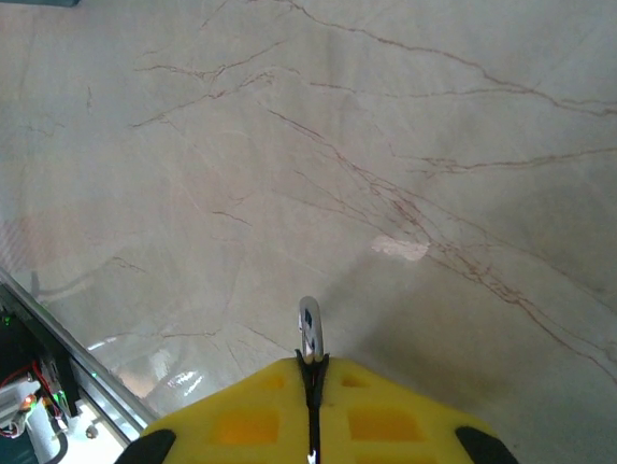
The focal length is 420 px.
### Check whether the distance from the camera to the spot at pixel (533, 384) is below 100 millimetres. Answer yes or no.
Yes

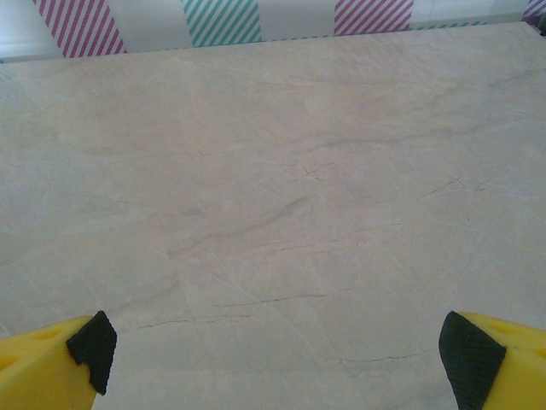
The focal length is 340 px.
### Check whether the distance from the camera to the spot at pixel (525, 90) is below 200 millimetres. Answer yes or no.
No

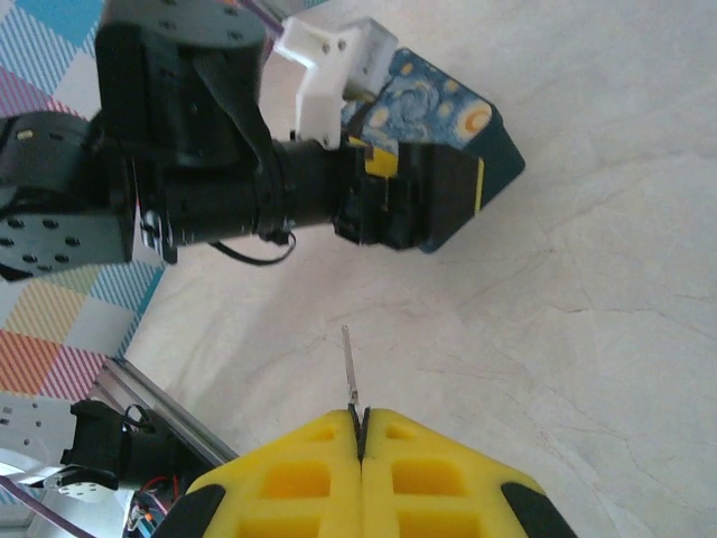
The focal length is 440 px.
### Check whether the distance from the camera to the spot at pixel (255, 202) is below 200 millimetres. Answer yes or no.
No

